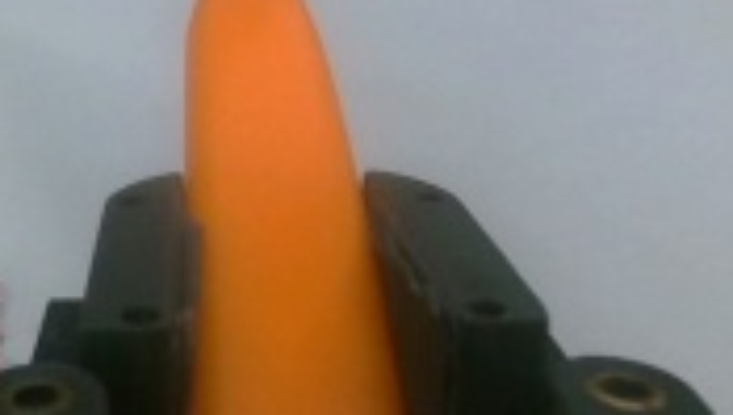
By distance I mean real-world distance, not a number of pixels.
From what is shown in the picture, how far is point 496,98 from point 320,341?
0.590ft

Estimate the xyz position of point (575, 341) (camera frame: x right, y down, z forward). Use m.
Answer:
(0.043, 0.028, 0.204)

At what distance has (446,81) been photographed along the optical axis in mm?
261

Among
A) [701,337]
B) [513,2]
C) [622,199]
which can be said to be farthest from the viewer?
[513,2]

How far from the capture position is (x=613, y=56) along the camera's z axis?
28.5cm

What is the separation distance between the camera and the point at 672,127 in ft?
0.871

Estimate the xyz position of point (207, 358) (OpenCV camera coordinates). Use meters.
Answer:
(-0.016, 0.015, 0.088)

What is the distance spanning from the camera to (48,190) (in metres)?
0.202

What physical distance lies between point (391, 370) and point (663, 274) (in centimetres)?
14.8

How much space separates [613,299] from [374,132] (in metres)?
0.070

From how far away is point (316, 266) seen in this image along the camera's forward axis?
0.313 feet

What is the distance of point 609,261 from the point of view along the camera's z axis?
0.223m

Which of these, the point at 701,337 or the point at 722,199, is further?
the point at 722,199

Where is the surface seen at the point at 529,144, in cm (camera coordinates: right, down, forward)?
(4.1, -1.6, 24.8)

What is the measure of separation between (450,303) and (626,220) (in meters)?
0.164

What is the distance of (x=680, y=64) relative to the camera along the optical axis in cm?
28.8

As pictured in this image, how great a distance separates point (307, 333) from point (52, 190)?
0.132 metres

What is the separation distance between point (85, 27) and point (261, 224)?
0.174 metres

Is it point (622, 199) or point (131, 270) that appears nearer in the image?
point (131, 270)

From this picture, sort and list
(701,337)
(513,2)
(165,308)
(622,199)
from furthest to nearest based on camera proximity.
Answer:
(513,2), (622,199), (701,337), (165,308)

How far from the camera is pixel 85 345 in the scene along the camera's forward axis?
73 millimetres

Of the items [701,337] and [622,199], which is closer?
[701,337]

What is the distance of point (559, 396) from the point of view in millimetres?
74
